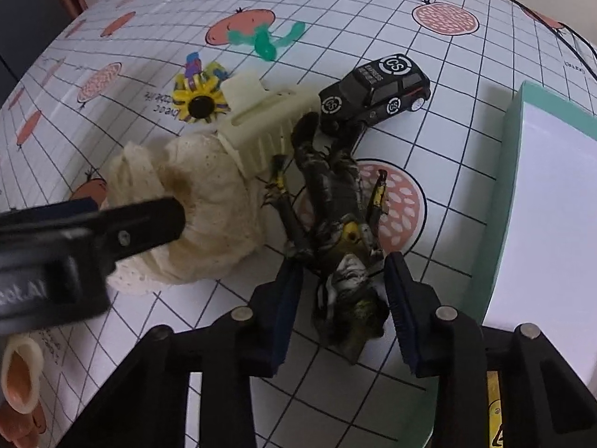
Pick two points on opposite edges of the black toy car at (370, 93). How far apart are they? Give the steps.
Actual span ≈ 3.4 cm
Endpoints: (359, 66), (382, 121)
Span in the image = √((382 − 359)² + (121 − 66)²) = 60 px
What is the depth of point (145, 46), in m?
0.239
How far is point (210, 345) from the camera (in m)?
0.060
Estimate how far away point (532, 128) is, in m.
0.158
